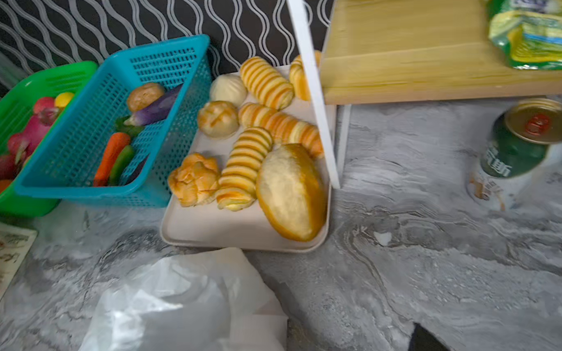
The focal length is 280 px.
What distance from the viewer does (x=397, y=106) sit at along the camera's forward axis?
0.463 m

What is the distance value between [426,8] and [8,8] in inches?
31.56

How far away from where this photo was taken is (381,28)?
0.316 m

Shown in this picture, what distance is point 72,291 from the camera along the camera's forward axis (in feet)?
1.413

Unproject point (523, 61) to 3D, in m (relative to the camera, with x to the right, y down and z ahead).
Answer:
(0.198, -0.087, 0.228)

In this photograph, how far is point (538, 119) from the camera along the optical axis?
25.7cm

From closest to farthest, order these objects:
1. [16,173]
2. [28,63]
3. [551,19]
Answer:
[551,19] → [16,173] → [28,63]

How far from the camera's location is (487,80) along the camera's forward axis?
0.238 metres

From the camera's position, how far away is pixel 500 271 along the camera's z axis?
29.7 centimetres

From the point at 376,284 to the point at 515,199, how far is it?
17.5cm

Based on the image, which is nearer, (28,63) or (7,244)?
(7,244)

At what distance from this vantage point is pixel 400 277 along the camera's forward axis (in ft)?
1.049

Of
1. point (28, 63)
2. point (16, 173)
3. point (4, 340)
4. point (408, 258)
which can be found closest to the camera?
point (408, 258)

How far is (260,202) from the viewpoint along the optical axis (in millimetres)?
383

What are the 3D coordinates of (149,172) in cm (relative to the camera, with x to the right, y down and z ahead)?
(-18.3, -0.4, 38.3)

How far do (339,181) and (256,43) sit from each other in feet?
1.105

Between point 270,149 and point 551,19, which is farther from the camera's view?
point 270,149

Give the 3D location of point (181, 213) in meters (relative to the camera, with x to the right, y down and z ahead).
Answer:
(-0.166, 0.060, 0.453)

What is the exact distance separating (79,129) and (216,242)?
372mm

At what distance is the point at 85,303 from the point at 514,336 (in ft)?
1.800

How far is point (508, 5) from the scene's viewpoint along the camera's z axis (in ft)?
0.781

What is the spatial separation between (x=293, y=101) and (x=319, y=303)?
1.135 feet
